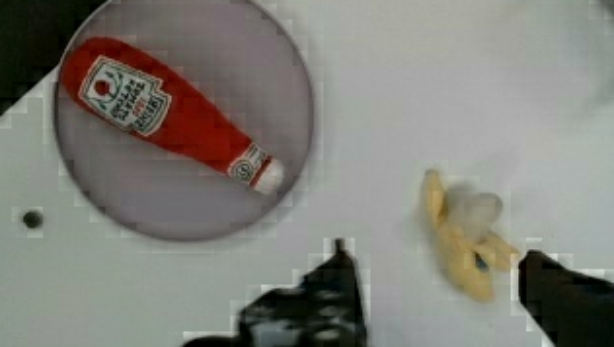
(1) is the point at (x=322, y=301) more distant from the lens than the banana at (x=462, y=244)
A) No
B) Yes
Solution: A
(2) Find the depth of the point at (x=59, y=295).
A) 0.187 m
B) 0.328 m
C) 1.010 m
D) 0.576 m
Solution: D
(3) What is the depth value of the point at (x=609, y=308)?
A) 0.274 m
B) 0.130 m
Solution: B
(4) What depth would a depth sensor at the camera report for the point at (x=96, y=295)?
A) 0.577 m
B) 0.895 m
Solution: A
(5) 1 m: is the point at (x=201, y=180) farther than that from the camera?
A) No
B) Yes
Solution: A
